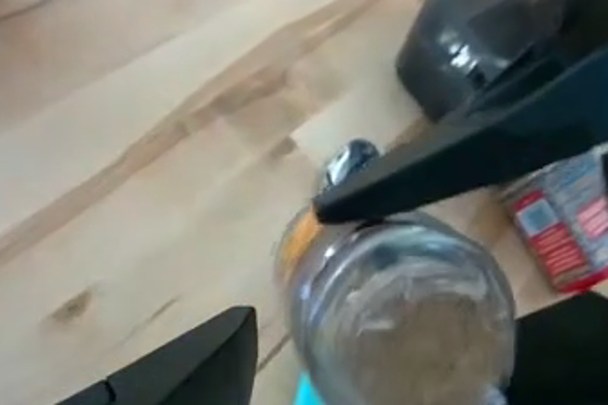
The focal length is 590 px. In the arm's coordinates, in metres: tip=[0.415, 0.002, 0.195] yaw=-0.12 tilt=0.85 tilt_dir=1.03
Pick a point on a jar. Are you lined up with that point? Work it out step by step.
Jar: pixel (402, 324)
Spot straight below the gripper: (427, 327)
Offset right in the image ≈ -0.014 m
Offset up in the image ≈ -0.004 m
Image right, in the arm's axes = (cos(yaw), sin(yaw)) = (cos(-0.12), sin(-0.12)) = (0.993, -0.120)
Image up, in the arm's axes = (-sin(yaw), cos(yaw)) = (0.120, 0.993)
Move = offset right * image right + offset up * image up = -0.014 * (0.993, -0.120) + (-0.004) * (0.120, 0.993) = (-0.014, -0.002) m
Goal = tip + move = (0.415, 0.002) + (-0.014, -0.002) = (0.401, 0.000) m
Length of the move = sqrt((-0.014)^2 + (-0.002)^2) = 0.014 m
Lined up (within 0.02 m)? 0.014 < 0.02, so yes
